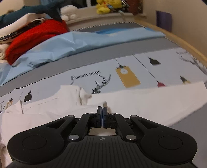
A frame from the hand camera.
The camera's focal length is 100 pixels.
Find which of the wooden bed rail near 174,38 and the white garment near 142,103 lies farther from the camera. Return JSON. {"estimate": "wooden bed rail"}
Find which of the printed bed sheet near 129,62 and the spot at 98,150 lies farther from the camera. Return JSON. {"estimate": "printed bed sheet near 129,62"}
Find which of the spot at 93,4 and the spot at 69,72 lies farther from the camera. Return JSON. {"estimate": "spot at 93,4"}
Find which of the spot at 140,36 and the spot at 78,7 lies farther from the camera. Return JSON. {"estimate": "spot at 78,7"}
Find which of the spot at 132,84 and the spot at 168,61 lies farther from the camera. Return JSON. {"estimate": "spot at 168,61"}
